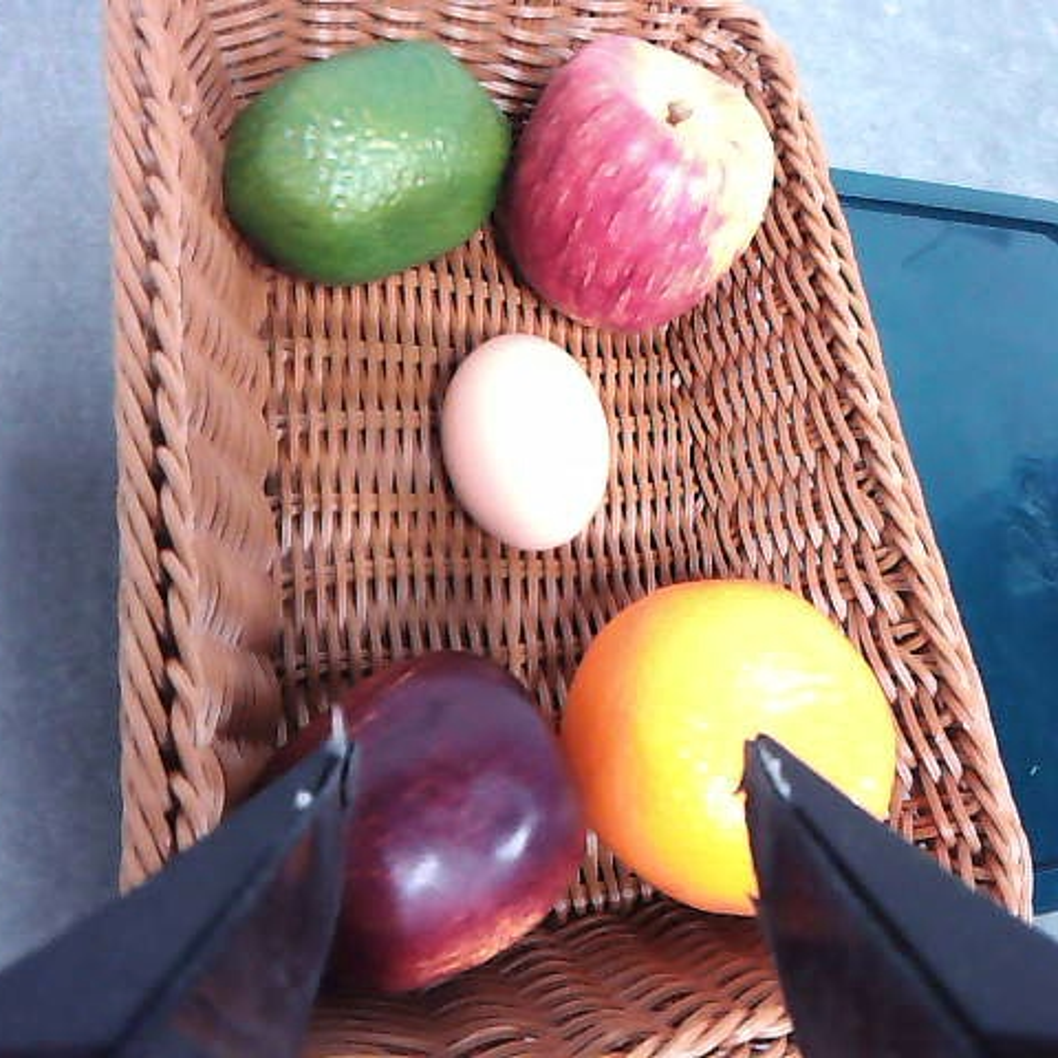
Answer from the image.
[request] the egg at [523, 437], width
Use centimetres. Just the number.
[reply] 4.4
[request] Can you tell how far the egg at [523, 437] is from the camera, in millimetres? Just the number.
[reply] 254
